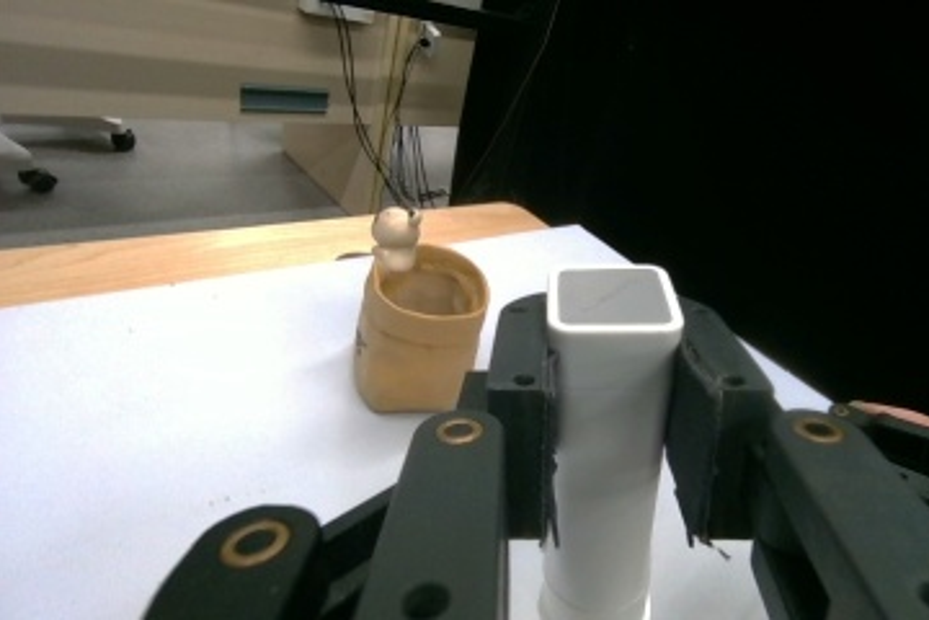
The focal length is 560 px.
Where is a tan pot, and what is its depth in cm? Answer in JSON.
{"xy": [393, 344], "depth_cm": 29.2}
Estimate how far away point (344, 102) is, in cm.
143.0
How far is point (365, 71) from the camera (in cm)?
140.8
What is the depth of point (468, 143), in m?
1.49
